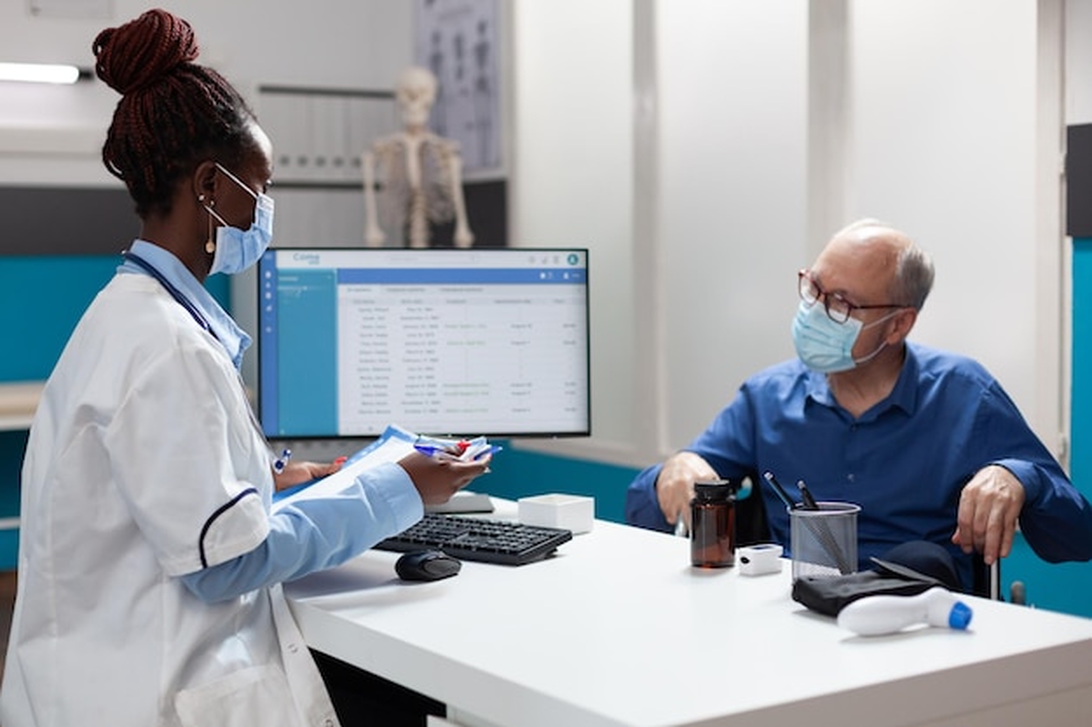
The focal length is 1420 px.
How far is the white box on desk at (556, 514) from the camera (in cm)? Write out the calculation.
Opposite edges: (517, 509), (594, 517)
Actual span: about 11.5 cm
Span in pixels = sqrt((594 - 517)^2 + (517 - 509)^2) = 77 px
Depth = focal length * actual span / span in pixels = 1420 * 11.5 / 77 = 212.1 cm
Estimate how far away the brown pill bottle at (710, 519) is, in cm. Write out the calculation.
Opposite edges: (713, 480), (712, 568)
Actual span: about 11.5 cm
Span in pixels = sqrt((713 - 712)^2 + (568 - 480)^2) = 88 px
Depth = focal length * actual span / span in pixels = 1420 * 11.5 / 88 = 185.6 cm
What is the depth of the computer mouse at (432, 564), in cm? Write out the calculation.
Opposite edges: (394, 570), (461, 562)
Actual span: about 8.5 cm
Span in pixels = sqrt((461 - 394)^2 + (570 - 562)^2) = 67 px
Depth = focal length * actual span / span in pixels = 1420 * 8.5 / 67 = 180.1 cm
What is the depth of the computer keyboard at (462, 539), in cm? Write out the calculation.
Opposite edges: (376, 548), (572, 535)
Actual span: about 27.3 cm
Span in pixels = sqrt((572 - 376)^2 + (548 - 535)^2) = 196 px
Depth = focal length * actual span / span in pixels = 1420 * 27.3 / 196 = 197.8 cm
